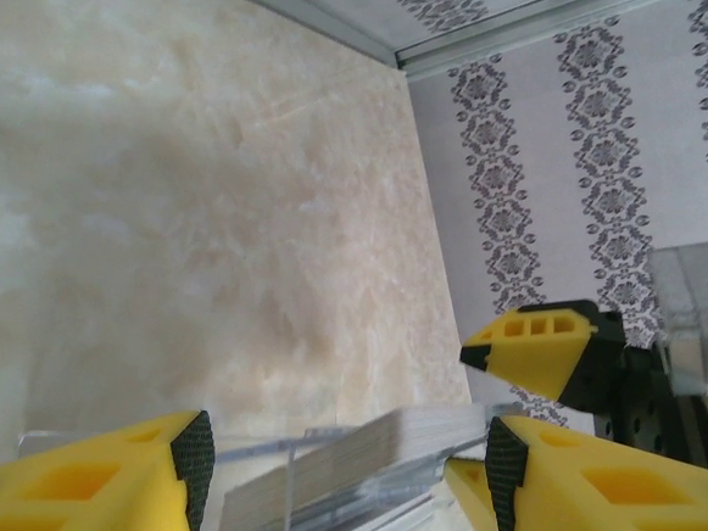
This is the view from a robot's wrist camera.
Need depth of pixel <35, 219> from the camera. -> 15.6 centimeters.
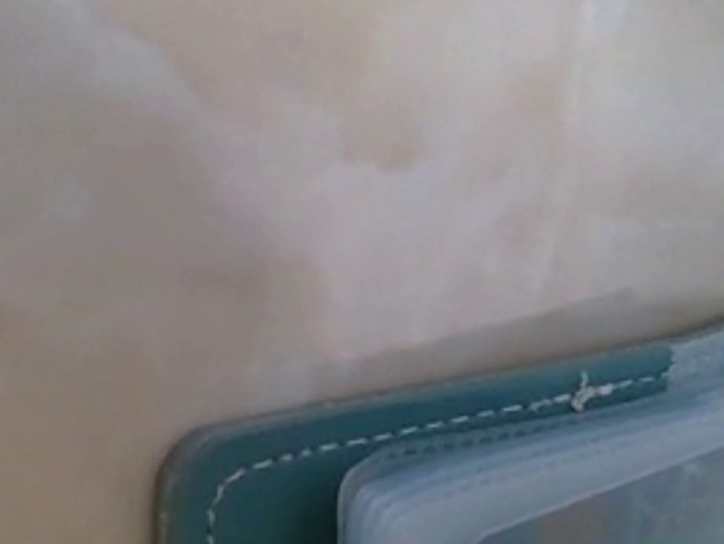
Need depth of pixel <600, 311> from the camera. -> 11.9 centimeters.
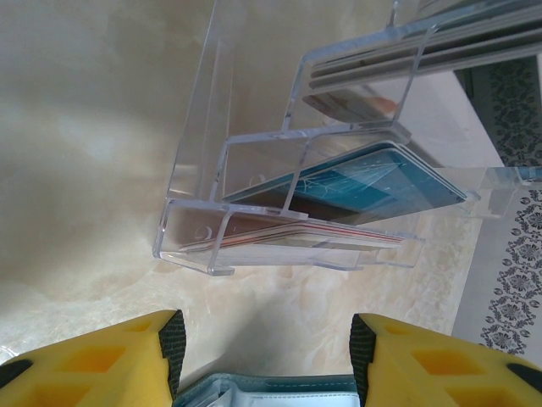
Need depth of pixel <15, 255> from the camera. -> 9.1 centimeters.
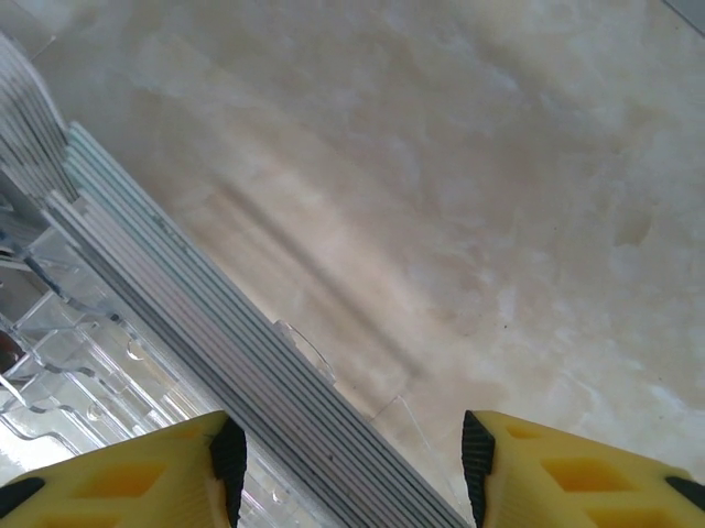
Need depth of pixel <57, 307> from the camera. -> 16.9 centimeters.
